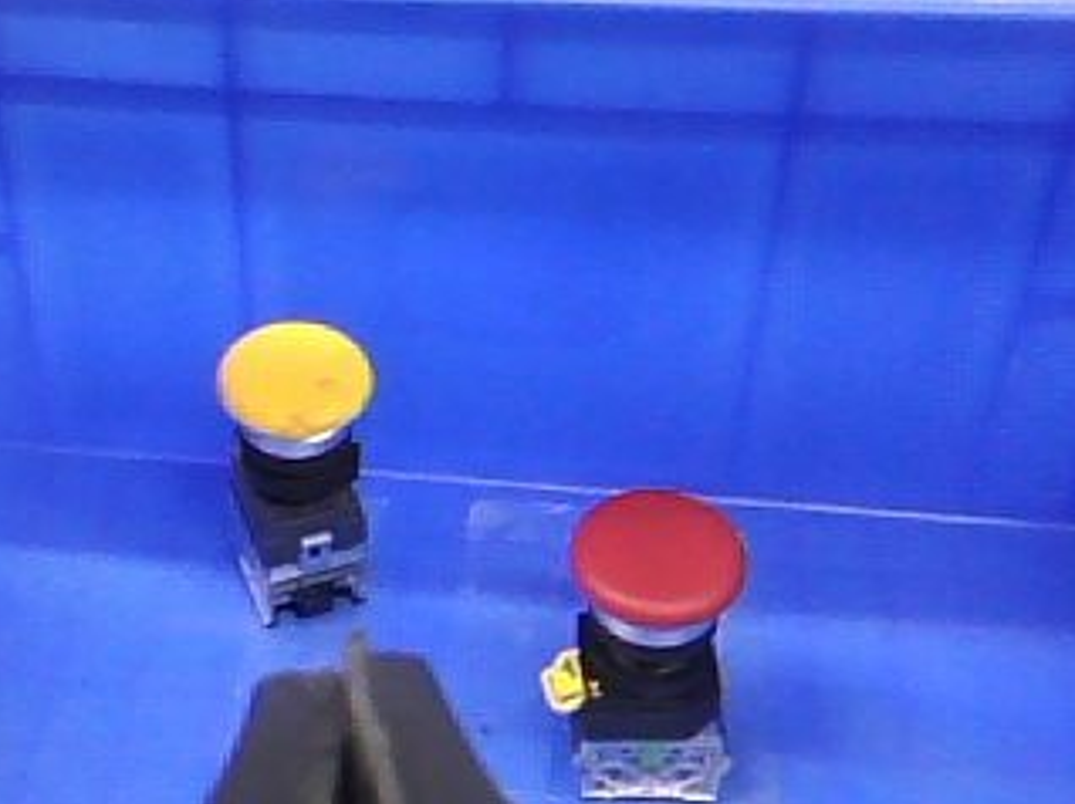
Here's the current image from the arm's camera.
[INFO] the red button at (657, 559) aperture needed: 4 centimeters
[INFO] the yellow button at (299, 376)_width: 4 centimeters
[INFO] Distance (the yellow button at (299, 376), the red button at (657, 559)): 10 centimeters
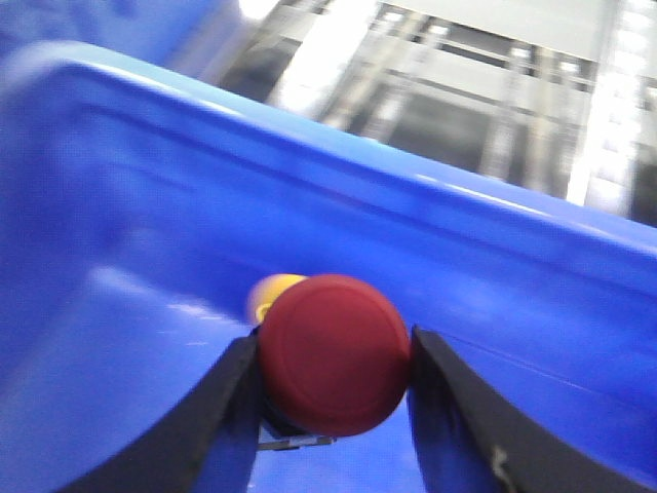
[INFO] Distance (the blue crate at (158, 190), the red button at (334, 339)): 26 centimeters
